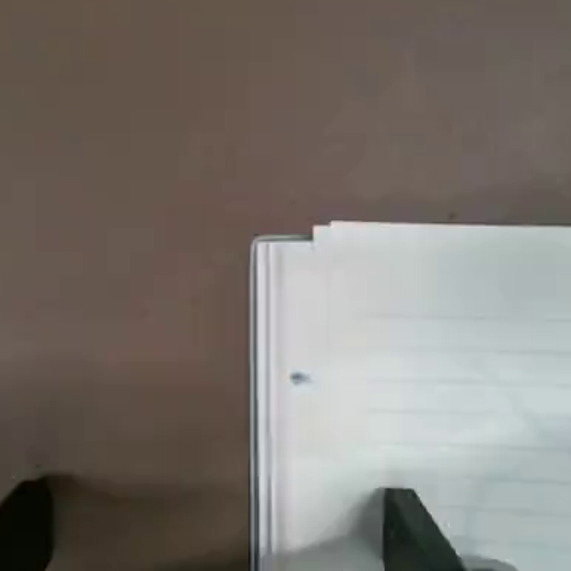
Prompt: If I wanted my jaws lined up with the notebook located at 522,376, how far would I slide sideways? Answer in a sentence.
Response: The TCP must translate sideways to align with the notebook located at 522,376, by 0.076 metres to the right.

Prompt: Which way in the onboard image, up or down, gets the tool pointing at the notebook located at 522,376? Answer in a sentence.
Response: From the wrist cam's viewpoint, getting the tool on the notebook located at 522,376 means going up.

